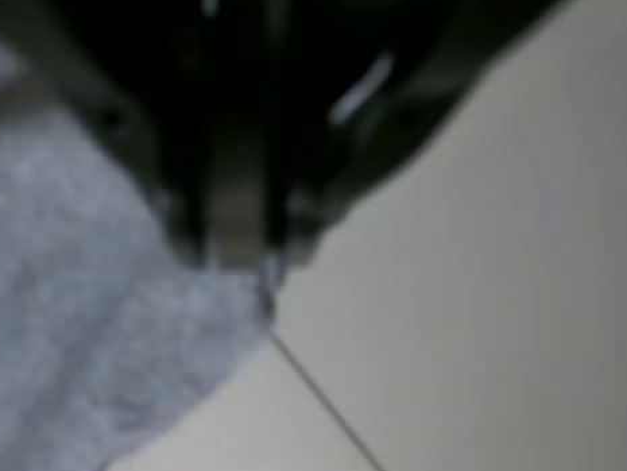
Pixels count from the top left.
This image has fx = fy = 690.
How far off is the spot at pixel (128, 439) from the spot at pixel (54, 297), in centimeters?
Roughly 6.0 cm.

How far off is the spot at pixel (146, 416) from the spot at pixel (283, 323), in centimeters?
Roughly 6.1 cm.

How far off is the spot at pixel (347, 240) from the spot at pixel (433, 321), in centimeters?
Roughly 4.4 cm.

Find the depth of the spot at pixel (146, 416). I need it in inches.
Roughly 10.3 in.

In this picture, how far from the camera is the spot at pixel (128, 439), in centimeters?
Roughly 26.3 cm.

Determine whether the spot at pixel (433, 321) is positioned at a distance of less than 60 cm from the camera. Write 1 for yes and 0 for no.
1

